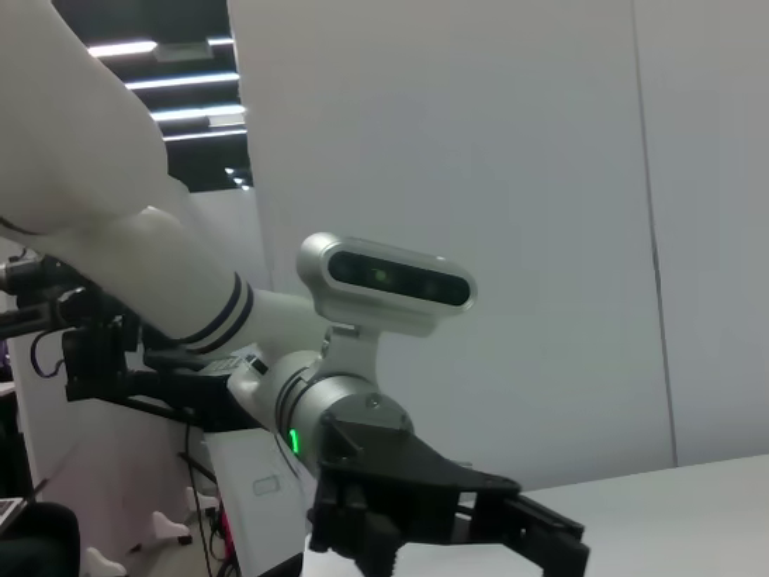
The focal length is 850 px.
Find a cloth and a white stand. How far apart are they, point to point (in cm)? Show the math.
Cloth: at (42, 542), depth ≈ 162.3 cm
White stand: at (163, 528), depth ≈ 352.3 cm
Gap across the image ≈ 57.8 cm
Depth gap = 352.3 − 162.3 = 190.0 cm
Total distance = √(gap across the image² + depth gap²) = √(57.8² + 190.0²) = 198.6 cm
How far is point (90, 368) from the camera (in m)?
1.474
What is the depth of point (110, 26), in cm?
468.3
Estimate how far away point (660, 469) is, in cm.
90.2
